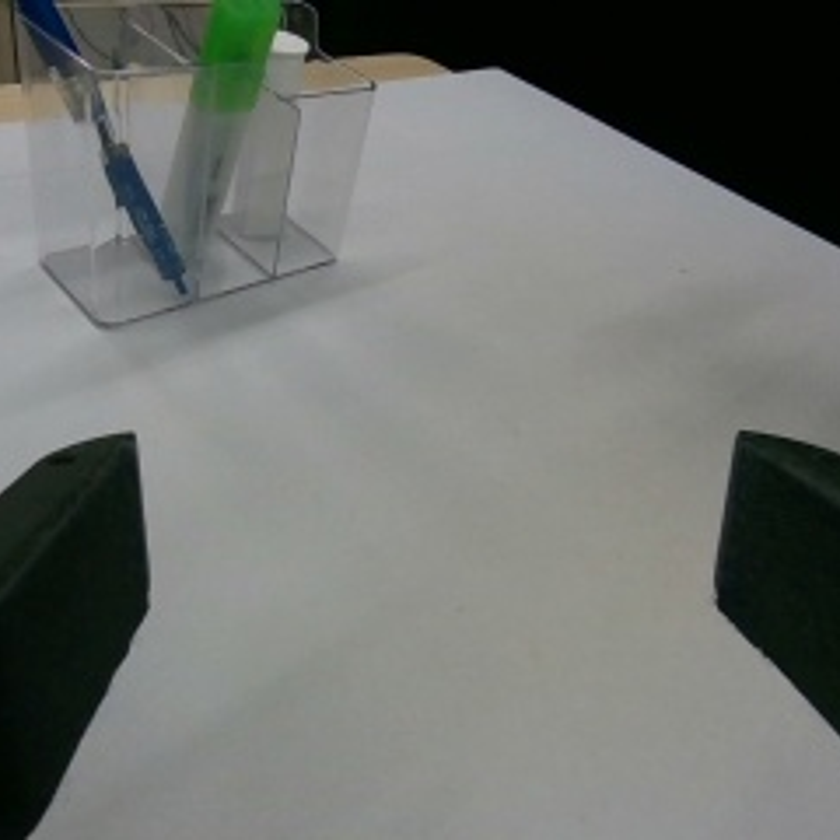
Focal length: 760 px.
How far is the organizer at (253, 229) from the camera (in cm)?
30.7
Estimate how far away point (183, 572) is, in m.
0.229
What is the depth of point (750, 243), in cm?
50.0
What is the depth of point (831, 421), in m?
0.365
